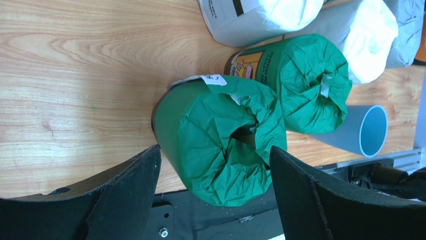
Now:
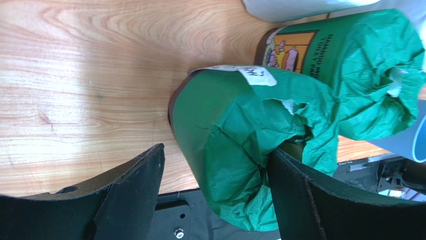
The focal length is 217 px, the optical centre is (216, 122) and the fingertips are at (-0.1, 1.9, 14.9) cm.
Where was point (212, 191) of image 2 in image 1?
[185, 168]
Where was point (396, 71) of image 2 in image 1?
[324, 77]
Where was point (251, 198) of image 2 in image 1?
[217, 175]
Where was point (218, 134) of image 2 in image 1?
[186, 122]
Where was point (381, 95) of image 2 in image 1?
[314, 95]
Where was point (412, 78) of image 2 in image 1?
[339, 83]
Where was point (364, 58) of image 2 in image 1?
[295, 67]
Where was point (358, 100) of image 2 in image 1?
[297, 99]
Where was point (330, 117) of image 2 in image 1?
[269, 107]
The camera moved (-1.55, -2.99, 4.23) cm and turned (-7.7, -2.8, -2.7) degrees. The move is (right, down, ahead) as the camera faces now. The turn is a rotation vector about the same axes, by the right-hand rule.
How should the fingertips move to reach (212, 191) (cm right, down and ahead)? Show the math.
Same point in image 1: (185, 168)
Lens distortion: small
Corrected for the turn = (185, 168) rotated by (7.7, 2.8, 2.7) degrees = (195, 137)
Shift in y = 137 − 191 = -54 px
Pixels from centre = 137 − 122 = 15 px
Depth = (focal length × move down − pixels from centre × move ahead) ÷ shift = (217 × (-2.99) − 15 × 4.23) ÷ (-54) = (-648.83 − 63.45) ÷ (-54) = -712.28 ÷ (-54) = 13.2 cm
Right of the camera = (x − centre x) × depth ÷ focal length = (212 − 216) × 13.2 ÷ 217 = -0.2 cm
Down from the camera = (y − centre y) × depth ÷ focal length = (191 − 122) × 13.2 ÷ 217 = 4.2 cm
From the fingertips = (right, down, depth) − fingertips = (-0.2, 4.2, 13.2) − (-0.1, 1.9, 14.9) = (-0.1, 2.3, -1.7) cm
Would the fingertips close on that exact spot? maybe
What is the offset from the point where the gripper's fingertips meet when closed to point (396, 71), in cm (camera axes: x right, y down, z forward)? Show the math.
Same point in image 1: (324, 77)
Lens distortion: small
Corrected for the turn = (324, 77) rotated by (7.7, 2.8, 2.7) degrees = (345, 50)
Shift in x = 345 − 396 = -51 px
Pixels from centre = 345 − 216 = 129 px
Depth = (focal length × move right − pixels from centre × move ahead) ÷ shift = (217 × (-1.55) − 129 × 4.23) ÷ (-51) = (-336.35 − 545.67) ÷ (-51) = -882.02 ÷ (-51) = 17.3 cm
Right of the camera ≈ 14.6 cm
Down from the camera ≈ -4.1 cm
From the fingertips = (right, down, depth) − fingertips = (14.6, -4.1, 17.3) − (-0.1, 1.9, 14.9) = (14.7, -6.0, 2.4) cm
Would the fingertips close on that exact spot? no
